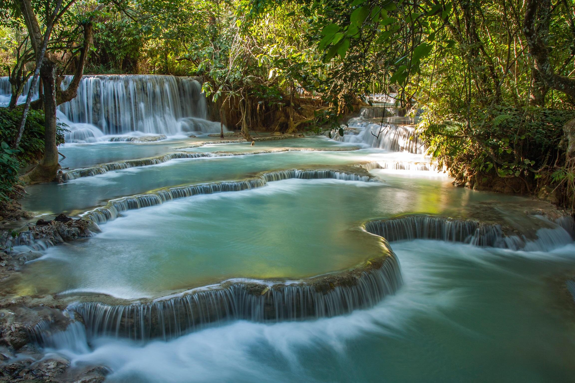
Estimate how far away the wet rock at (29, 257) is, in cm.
533.6
